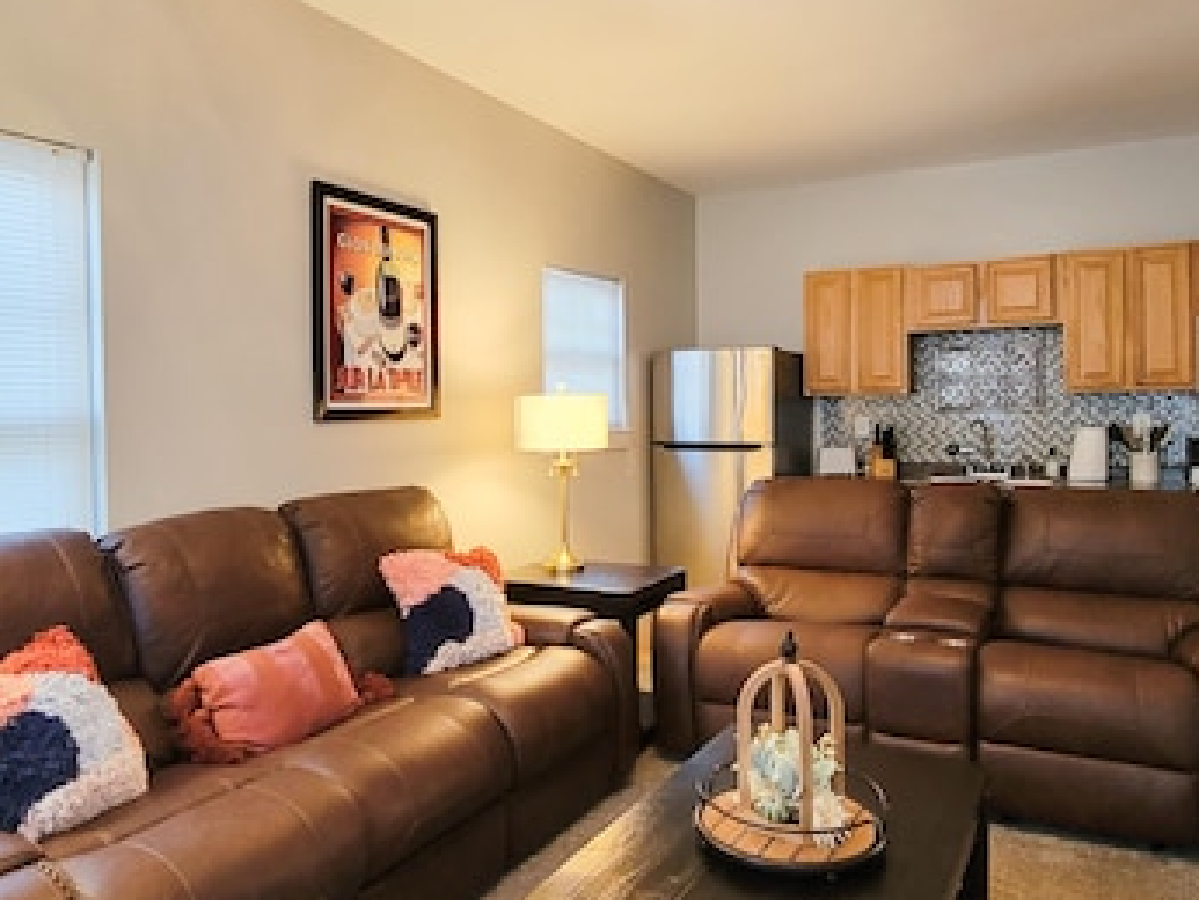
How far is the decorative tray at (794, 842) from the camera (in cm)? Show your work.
Edge pixels: (692, 818), (887, 829)
Physical span ~ 36.4 cm
Apparent span = sqrt((887 - 692)**2 + (829 - 818)**2) = 195 px
Focal length ~ 930 px
Depth = focal length * physical span / apparent span = 930 * 36.4 / 195 = 173.6 cm
